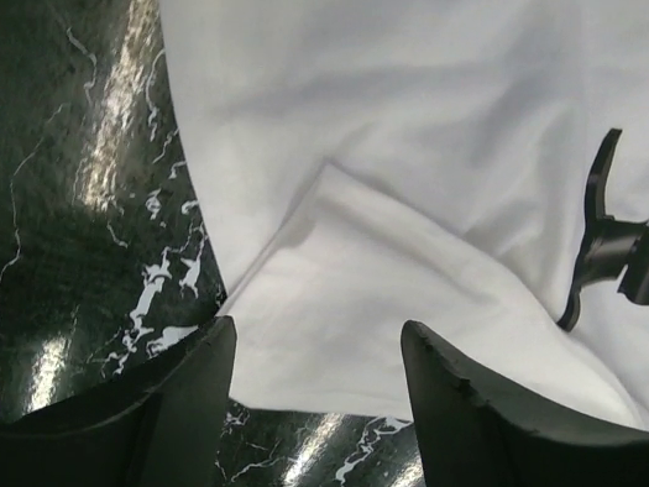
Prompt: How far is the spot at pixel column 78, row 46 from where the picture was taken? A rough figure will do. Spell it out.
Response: one hundred seventy-five millimetres

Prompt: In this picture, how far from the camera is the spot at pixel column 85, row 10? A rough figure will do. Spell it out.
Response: one hundred seventy millimetres

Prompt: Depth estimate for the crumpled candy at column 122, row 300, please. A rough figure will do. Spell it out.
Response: no crumpled candy in this image

